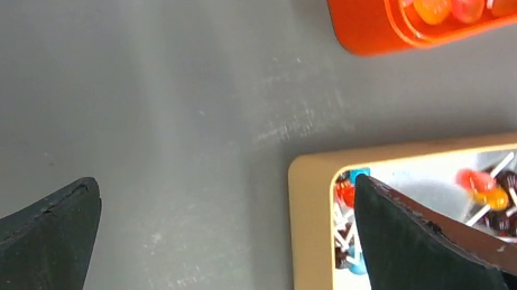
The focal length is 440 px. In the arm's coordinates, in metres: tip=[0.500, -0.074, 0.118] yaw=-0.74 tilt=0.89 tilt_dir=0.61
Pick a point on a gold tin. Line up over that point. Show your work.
Gold tin: at (310, 254)
Where the gripper would land: (181, 164)
Offset right in the picture ≈ 0.068 m
Offset up in the picture ≈ -0.049 m
Picture right, in the arm's axes = (cos(yaw), sin(yaw)) = (cos(-0.74), sin(-0.74)) = (0.738, -0.674)
Picture up, in the arm's axes = (-sin(yaw), cos(yaw)) = (0.674, 0.738)
Move = offset right * picture right + offset up * picture up = 0.068 * (0.738, -0.674) + (-0.049) * (0.674, 0.738) = (0.017, -0.082) m
Goal = tip + move = (0.500, -0.074) + (0.017, -0.082) = (0.517, -0.156) m
Distance to move = sqrt(0.017^2 + (-0.082)^2) = 0.084 m
Lined up to begin with (within 0.02 m)? 0.084 >= 0.02, so no
